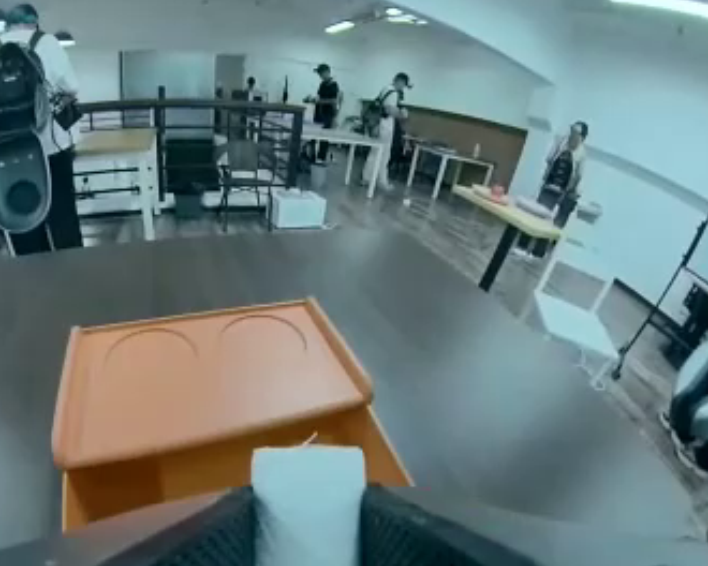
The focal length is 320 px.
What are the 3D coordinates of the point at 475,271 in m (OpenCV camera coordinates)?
(1.139, -0.124, 3.056)

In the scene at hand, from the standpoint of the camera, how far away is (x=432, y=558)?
0.195ft

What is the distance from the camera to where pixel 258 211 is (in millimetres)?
2811

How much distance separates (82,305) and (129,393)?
0.876 feet

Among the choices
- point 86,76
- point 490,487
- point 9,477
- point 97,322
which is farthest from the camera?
point 86,76

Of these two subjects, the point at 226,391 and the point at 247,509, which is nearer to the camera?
the point at 247,509

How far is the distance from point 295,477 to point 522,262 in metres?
4.046

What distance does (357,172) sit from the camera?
17.290ft

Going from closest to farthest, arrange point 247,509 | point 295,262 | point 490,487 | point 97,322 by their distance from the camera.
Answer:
point 247,509 < point 490,487 < point 97,322 < point 295,262

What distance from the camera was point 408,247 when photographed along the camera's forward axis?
2.546 feet

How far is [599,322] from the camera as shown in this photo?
1574 millimetres

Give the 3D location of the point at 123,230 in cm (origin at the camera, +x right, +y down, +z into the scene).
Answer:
(-192.2, -50.7, 234.7)

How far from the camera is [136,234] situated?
7.622 ft

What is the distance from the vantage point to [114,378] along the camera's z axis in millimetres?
209

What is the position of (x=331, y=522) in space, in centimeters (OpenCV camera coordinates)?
(-0.5, 7.3, 8.4)

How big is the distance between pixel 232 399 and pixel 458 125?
594.1 centimetres

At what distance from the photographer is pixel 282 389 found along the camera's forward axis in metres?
0.250

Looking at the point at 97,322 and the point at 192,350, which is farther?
the point at 97,322

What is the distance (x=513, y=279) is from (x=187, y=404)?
133.26 inches

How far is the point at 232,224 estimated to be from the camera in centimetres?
261.2

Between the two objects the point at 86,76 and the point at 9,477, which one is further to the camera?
the point at 86,76

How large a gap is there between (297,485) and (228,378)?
182 millimetres

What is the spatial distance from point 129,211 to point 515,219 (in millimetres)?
3098
